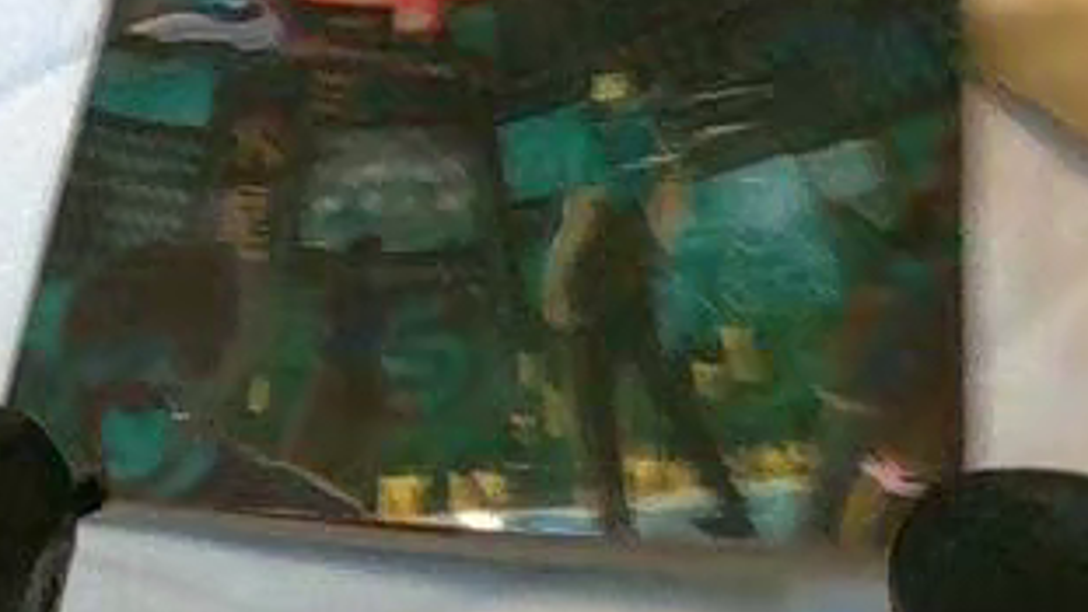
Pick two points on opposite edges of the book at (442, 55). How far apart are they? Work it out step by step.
Actual size ≈ 13.8 cm
Edges: (96, 55), (956, 55)
Size in pixels = 956 − 96 = 860 px
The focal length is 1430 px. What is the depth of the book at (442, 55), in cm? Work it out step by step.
Depth = focal length × actual size ÷ size in pixels = 1430 × 13.8 ÷ 860 = 22.9 cm
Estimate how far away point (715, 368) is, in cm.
19.9
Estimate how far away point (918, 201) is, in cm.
19.8
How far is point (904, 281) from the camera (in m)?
0.195
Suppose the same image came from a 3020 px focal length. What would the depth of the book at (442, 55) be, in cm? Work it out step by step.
Depth = focal length × actual size ÷ size in pixels = 3020 × 13.8 ÷ 860 = 48.5 cm
